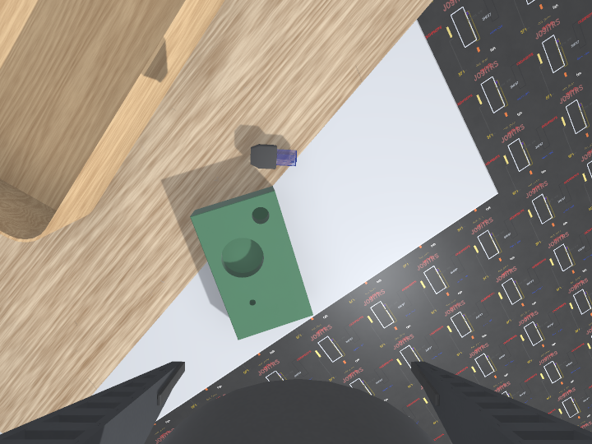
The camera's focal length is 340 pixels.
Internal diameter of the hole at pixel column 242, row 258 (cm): 3
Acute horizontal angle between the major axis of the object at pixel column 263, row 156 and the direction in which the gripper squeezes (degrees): 4
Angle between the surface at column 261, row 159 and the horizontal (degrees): 2
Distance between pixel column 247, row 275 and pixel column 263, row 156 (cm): 9
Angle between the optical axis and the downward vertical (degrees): 16
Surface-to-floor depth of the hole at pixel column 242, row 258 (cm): 1
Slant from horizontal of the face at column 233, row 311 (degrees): 0
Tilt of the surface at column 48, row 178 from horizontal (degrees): 0
